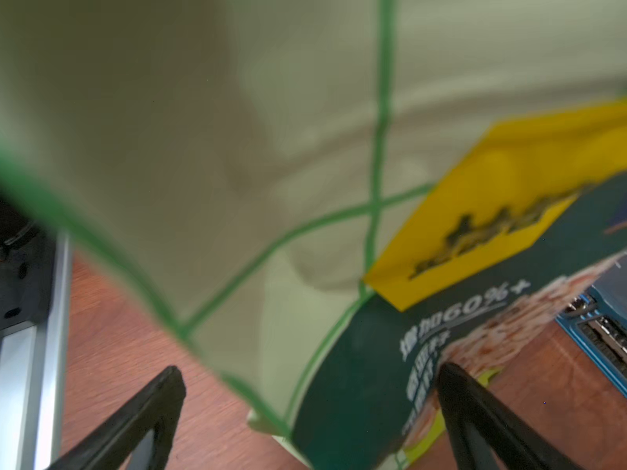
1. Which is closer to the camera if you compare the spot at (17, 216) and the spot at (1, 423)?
spot at (1, 423)
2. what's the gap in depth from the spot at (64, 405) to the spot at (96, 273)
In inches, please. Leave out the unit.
1.9
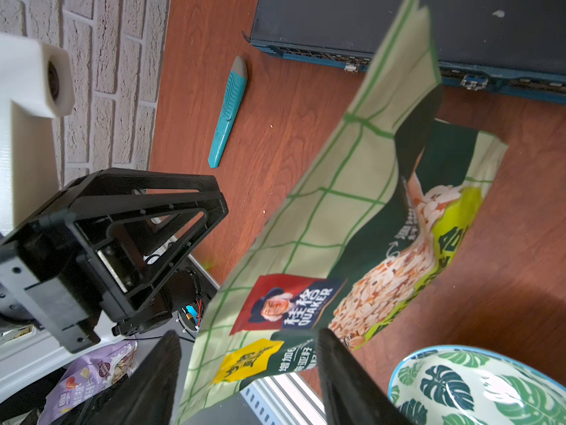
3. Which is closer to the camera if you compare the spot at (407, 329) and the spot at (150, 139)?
spot at (407, 329)
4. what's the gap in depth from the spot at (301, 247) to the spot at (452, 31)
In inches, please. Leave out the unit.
3.3
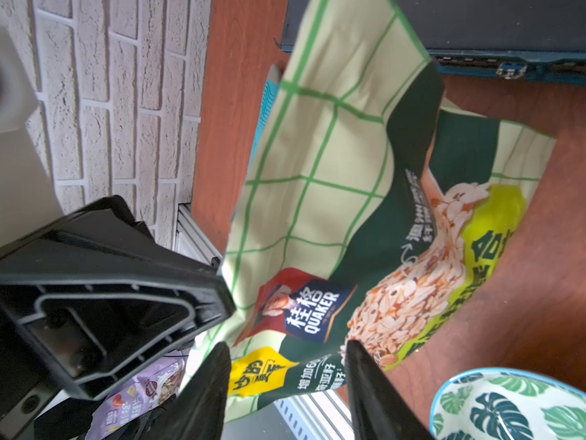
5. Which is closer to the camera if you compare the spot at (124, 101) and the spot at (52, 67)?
spot at (52, 67)
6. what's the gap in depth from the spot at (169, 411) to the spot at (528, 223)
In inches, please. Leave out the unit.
4.6
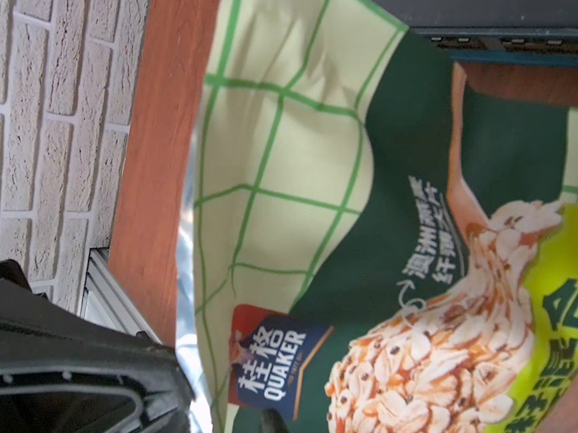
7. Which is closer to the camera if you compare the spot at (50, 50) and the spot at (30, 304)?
spot at (30, 304)
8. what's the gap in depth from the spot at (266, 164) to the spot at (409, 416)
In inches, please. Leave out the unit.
1.8
